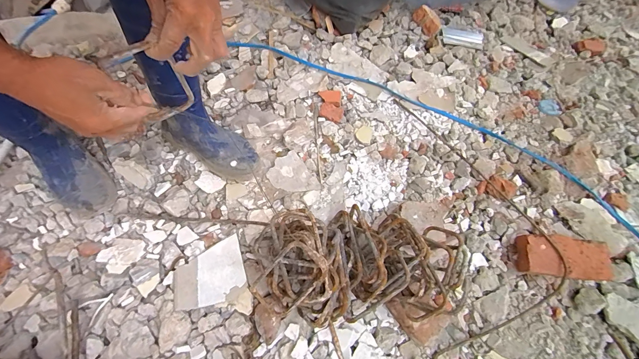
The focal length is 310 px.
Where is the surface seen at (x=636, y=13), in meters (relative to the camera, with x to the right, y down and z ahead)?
(1.241, -0.650, 1.200)

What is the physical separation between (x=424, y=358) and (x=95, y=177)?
75.1cm

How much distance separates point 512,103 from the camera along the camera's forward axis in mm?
868

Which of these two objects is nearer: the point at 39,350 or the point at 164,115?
the point at 164,115

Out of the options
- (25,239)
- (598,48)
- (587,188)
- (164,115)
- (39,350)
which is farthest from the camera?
(598,48)

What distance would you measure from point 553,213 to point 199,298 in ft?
2.568

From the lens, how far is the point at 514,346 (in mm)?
587

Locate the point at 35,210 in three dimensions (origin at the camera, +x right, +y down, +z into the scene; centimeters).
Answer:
(-59.9, 6.6, 64.6)

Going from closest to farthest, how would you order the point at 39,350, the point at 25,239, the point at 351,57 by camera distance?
1. the point at 39,350
2. the point at 25,239
3. the point at 351,57

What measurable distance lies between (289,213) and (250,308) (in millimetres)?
219

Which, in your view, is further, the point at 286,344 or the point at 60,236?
the point at 60,236

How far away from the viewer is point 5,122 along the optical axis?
51.3cm

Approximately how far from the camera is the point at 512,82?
2.982 ft

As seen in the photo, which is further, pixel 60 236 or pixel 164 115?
pixel 60 236

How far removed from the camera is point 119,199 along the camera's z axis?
0.673 meters

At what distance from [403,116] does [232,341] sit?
0.658 metres

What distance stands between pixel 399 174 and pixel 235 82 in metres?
0.518

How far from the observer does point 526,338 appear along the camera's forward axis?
23.64 inches

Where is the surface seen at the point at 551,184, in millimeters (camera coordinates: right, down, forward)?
(538, 10, 710)

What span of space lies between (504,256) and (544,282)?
0.088 m

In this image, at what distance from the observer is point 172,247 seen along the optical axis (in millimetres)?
614

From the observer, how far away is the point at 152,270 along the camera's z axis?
0.589 metres

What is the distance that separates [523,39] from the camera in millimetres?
1046
